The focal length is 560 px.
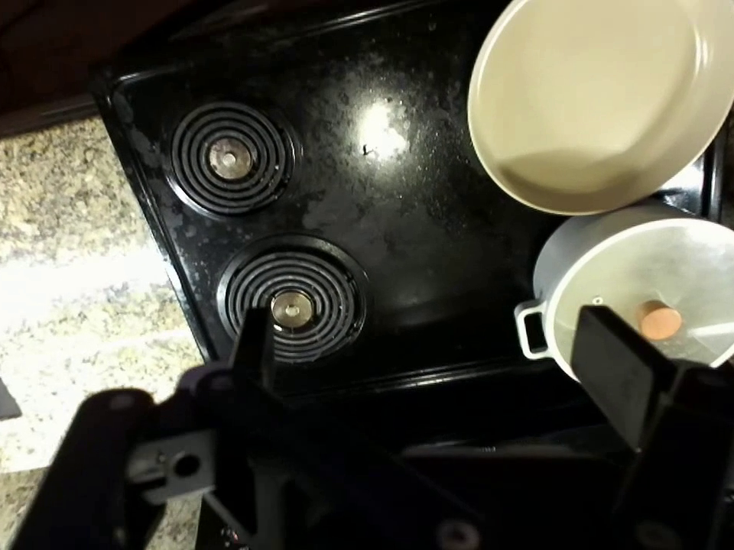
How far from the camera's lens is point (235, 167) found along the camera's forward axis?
0.718 meters

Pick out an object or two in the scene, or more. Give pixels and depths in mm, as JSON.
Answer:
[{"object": "cream pan", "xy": [602, 92], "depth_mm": 685}, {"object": "lidded white pot", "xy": [640, 267], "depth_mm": 693}]

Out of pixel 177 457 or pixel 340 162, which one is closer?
pixel 177 457

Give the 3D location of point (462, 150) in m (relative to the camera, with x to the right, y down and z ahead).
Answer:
(0.119, -0.159, 0.723)

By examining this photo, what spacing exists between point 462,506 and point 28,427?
112.2 cm

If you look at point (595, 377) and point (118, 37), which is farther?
point (118, 37)

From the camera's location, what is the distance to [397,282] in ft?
2.651

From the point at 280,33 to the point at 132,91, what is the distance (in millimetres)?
196

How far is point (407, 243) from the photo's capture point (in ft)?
2.562

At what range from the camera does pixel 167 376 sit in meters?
0.928

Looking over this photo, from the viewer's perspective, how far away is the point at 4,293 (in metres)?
0.850

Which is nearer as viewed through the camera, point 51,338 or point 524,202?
point 524,202

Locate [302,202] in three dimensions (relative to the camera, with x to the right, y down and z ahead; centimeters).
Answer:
(-8.7, -9.7, 74.7)

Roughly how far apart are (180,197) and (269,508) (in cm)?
69.5

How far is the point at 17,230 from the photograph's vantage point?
0.801 metres

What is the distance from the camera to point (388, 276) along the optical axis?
80.4 cm

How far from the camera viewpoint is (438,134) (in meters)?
0.712

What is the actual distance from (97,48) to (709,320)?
58.70 inches
